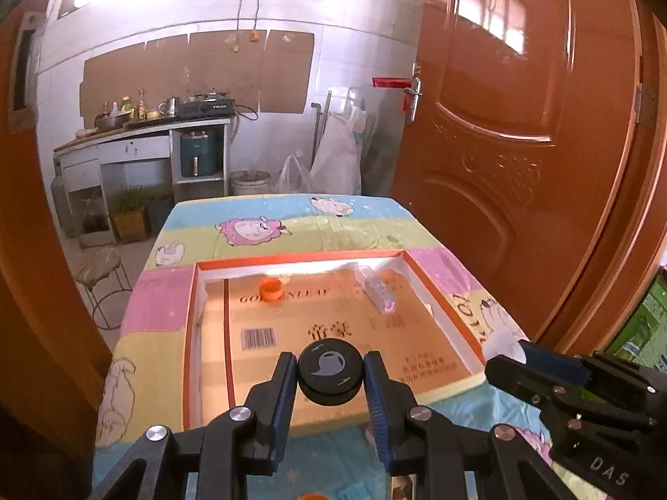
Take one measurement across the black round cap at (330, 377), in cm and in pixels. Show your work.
True size ≈ 3.0 cm
Opposite edges: (329, 338), (331, 405)
Apparent size = √((331 − 329)² + (405 − 338)²) = 67 px
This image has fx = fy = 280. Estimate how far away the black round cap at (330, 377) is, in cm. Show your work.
Depth = focal length × true size / apparent size = 280 × 3.0 / 67 = 12.5 cm
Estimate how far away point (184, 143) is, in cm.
134.9
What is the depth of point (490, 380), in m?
0.136
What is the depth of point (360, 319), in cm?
32.9
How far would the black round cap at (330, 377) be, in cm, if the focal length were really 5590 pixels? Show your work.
Depth = focal length × true size / apparent size = 5590 × 3.0 / 67 = 250.3 cm
